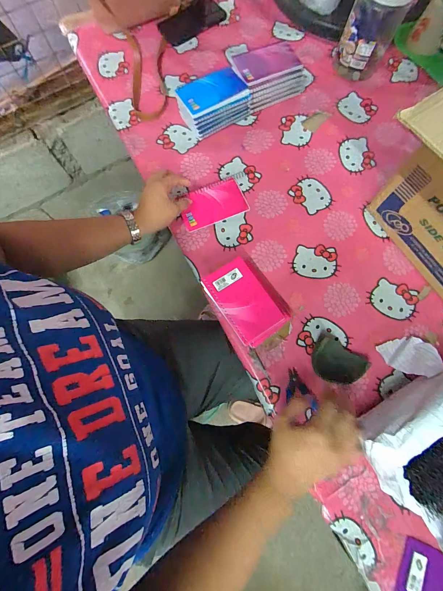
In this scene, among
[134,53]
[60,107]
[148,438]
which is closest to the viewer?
[148,438]

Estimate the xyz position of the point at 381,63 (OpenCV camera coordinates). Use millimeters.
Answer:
(374, -541, 636)

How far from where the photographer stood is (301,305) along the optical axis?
502 mm

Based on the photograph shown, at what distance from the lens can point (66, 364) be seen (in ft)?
0.747

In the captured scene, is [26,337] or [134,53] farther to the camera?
[134,53]

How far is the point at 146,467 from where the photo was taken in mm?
242

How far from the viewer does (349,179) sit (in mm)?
572

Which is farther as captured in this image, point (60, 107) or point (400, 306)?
point (60, 107)

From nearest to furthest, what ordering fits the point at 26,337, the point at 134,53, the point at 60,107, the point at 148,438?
1. the point at 26,337
2. the point at 148,438
3. the point at 134,53
4. the point at 60,107

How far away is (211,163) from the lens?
0.579m

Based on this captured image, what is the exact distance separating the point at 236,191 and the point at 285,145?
0.158 m

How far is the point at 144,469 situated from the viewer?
0.238 meters

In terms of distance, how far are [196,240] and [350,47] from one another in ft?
1.737

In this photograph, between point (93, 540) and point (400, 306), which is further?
point (400, 306)

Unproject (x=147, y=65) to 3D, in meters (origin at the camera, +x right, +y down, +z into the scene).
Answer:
(-0.174, -0.542, 0.643)

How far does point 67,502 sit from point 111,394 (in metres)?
0.079

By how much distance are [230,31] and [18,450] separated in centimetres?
91.0

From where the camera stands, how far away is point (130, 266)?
1287 millimetres

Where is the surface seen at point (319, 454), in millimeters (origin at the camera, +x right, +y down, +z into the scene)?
(115, 187, 321)

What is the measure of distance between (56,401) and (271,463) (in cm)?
25.7

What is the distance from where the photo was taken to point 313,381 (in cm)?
46.8

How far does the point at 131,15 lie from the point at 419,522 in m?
1.150

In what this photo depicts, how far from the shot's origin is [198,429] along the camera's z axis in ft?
1.867
